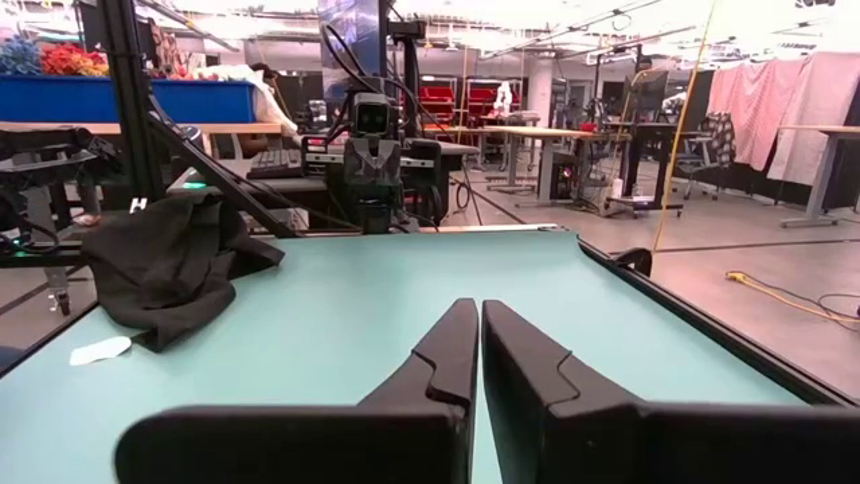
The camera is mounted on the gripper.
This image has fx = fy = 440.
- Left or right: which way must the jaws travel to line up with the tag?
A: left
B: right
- A
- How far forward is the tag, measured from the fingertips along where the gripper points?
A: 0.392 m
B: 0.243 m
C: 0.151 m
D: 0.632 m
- B
